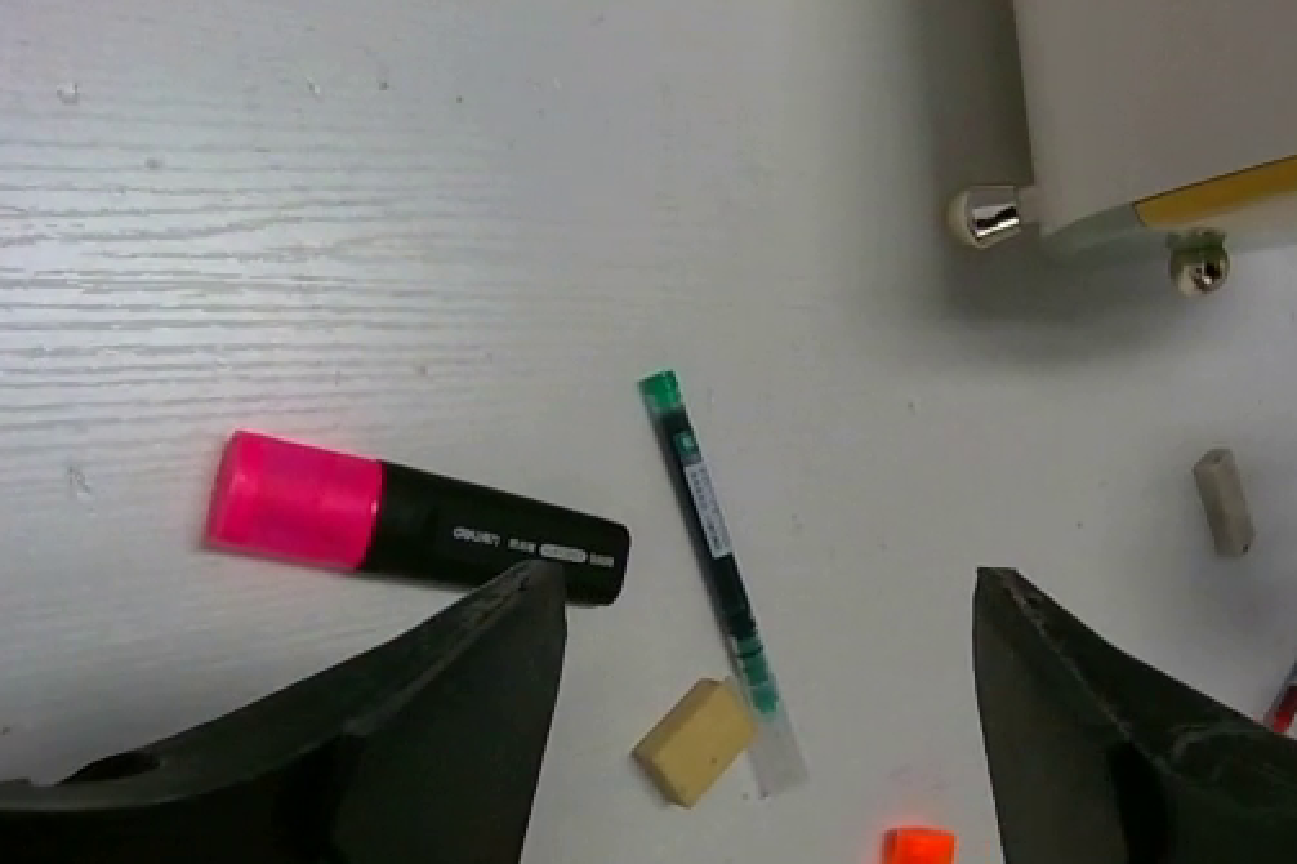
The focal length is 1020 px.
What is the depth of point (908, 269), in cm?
38.1
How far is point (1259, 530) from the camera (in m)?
0.553
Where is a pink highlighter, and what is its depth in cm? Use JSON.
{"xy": [290, 501], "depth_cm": 22.8}
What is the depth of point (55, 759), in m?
0.211
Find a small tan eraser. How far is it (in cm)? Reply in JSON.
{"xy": [707, 728], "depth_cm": 30.4}
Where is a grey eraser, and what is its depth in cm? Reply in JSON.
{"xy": [1218, 470], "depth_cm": 50.6}
